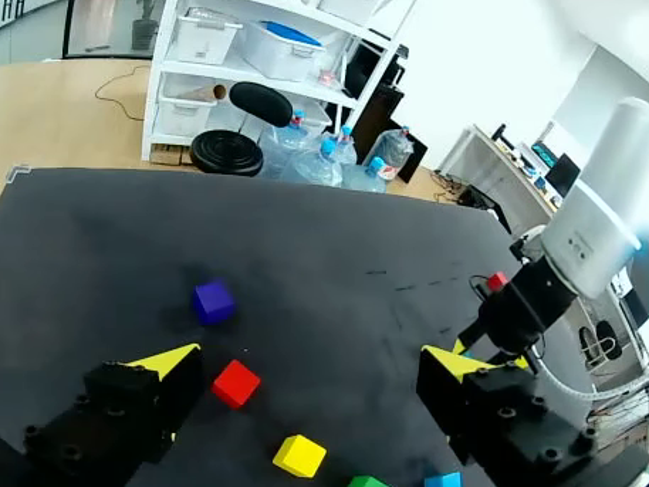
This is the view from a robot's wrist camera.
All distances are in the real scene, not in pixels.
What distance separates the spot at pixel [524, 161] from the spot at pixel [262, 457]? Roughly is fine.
Roughly 2.98 m.
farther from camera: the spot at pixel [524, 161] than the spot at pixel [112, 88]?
Yes.
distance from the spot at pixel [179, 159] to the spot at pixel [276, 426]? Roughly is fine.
Roughly 1.54 m.
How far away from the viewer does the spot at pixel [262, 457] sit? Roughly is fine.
Roughly 0.21 m.
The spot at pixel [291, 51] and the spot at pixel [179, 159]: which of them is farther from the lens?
The spot at pixel [179, 159].
